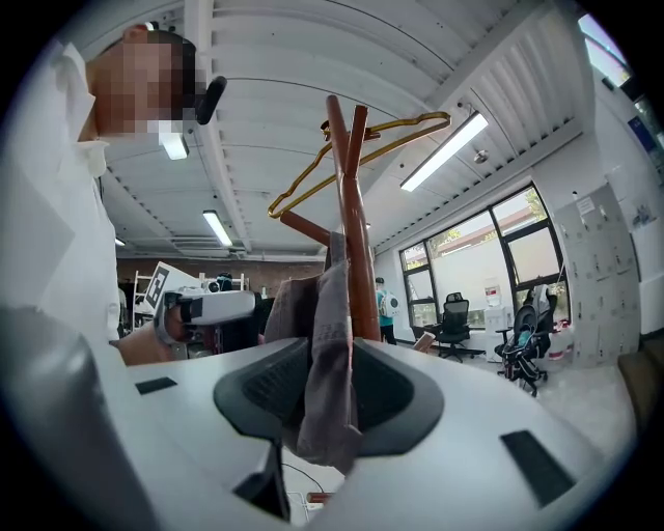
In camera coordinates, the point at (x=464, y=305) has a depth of 232 centimetres.
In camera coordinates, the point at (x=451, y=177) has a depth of 196 centimetres.
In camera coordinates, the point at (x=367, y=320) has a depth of 16 centimetres.
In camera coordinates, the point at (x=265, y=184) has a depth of 203 centimetres.
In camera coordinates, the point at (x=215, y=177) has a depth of 149 centimetres.
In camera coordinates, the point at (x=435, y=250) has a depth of 339 centimetres.
